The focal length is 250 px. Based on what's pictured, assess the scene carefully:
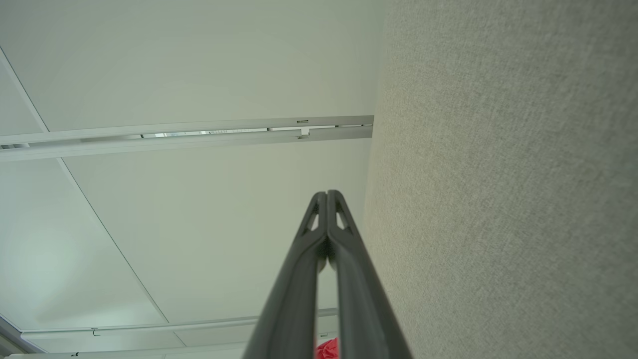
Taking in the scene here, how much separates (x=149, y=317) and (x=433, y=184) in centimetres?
144.9

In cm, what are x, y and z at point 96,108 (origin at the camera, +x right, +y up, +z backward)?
(-62.4, 19.6, -67.0)

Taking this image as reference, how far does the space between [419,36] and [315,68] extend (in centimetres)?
46.8

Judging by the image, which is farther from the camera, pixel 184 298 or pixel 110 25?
pixel 184 298

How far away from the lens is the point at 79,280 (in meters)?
0.97

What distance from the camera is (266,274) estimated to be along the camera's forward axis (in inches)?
43.12

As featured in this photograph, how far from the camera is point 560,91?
0.12 m

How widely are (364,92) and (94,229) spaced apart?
1.04m

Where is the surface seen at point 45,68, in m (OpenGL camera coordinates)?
(-0.720, 0.290, -0.606)

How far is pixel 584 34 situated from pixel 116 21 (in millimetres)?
832

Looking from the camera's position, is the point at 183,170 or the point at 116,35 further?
the point at 183,170

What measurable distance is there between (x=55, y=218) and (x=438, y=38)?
1.21 metres

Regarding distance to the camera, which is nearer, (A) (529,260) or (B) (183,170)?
(A) (529,260)

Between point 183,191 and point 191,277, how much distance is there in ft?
1.50

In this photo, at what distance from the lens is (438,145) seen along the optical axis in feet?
0.72

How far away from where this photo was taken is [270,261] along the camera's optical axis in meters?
1.05

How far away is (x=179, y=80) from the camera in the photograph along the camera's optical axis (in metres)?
0.66

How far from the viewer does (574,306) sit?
0.382 ft

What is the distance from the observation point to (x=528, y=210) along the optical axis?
139 mm

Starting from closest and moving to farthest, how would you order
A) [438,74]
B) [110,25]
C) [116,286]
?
[438,74] → [110,25] → [116,286]

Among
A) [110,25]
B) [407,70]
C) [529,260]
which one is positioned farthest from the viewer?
[110,25]

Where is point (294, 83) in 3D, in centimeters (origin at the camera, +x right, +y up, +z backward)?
(-6.8, 26.9, -69.4)

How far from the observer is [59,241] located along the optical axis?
2.827 feet
